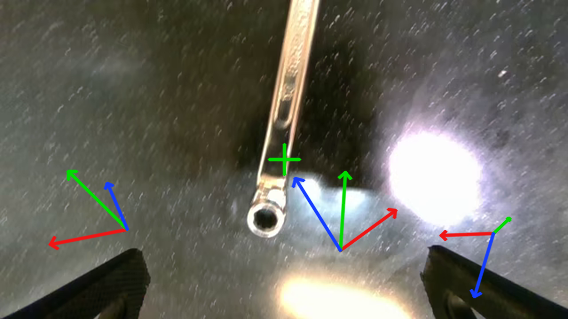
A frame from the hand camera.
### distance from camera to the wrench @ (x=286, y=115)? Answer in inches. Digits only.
4.8

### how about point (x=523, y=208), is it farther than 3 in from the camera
yes

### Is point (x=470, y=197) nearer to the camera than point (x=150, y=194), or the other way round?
point (x=470, y=197)

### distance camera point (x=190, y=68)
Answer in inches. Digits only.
5.4

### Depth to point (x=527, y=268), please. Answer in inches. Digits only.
5.5

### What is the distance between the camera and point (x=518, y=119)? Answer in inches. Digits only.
4.8

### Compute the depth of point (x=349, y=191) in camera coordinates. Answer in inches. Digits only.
5.6

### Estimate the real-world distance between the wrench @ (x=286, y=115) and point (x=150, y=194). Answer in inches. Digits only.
3.6

